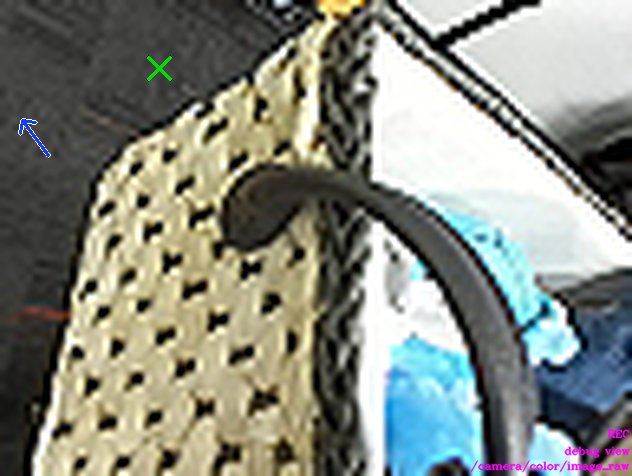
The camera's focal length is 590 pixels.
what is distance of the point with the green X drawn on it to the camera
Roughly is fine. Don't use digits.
one hundred seven centimetres
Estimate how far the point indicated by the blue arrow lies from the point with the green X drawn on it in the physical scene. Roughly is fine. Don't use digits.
twenty-eight centimetres
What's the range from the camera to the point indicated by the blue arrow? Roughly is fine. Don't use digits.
eighty-eight centimetres
